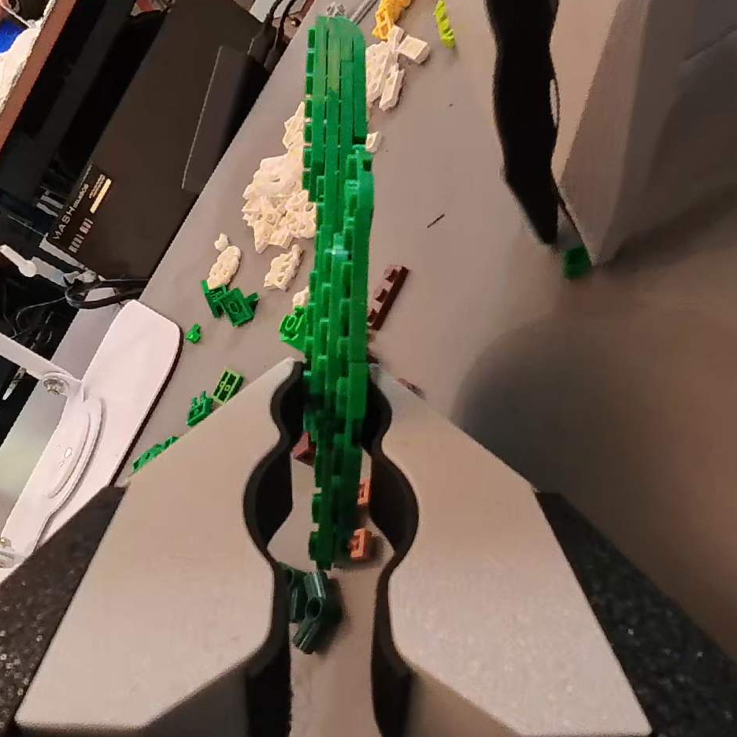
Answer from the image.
Which has the larger distance to the camera, the spot at pixel (504, 112) or the spot at pixel (169, 287)?
The spot at pixel (169, 287), by depth.
How far does the camera sit from the spot at pixel (195, 91)?
It's 554 millimetres away.
What is the distance between the camera and the spot at pixel (240, 689)?
65 millimetres.
What's the camera depth reading for the spot at pixel (619, 165)?
It's roughly 144 millimetres from the lens.
